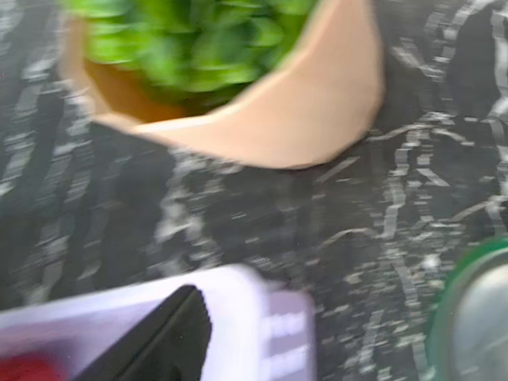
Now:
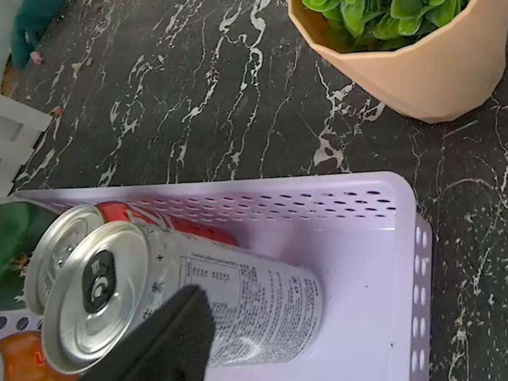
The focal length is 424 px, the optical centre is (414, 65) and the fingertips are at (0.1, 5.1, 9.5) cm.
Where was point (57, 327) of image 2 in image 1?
out of view
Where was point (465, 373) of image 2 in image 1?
out of view
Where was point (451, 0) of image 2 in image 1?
[288, 36]
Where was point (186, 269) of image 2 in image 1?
out of view
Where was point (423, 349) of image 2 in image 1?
out of view
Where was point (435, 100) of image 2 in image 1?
[295, 148]
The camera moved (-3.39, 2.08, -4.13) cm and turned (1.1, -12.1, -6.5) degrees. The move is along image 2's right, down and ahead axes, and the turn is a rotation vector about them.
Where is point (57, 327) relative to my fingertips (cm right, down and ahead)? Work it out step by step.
Same point in image 1: out of view, so can't triangulate
Estimated depth ≈ 18.0 cm
Right of the camera ≈ -15.2 cm
Down from the camera ≈ 10.4 cm
From the fingertips = (right, down, depth) − fingertips = (-15.2, 10.4, 18.0) − (0.1, 5.1, 9.5) = (-15.3, 5.3, 8.5) cm
Between the fingers? no
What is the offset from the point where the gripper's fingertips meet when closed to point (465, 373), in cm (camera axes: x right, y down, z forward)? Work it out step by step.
Same point in image 1: out of view, so can't triangulate
Estimated depth ≈ 24.7 cm
Right of the camera ≈ 3.0 cm
Down from the camera ≈ 16.8 cm
From the fingertips = (right, down, depth) − fingertips = (3.0, 16.8, 24.7) − (0.1, 5.1, 9.5) = (2.9, 11.7, 15.2) cm
Between the fingers? no
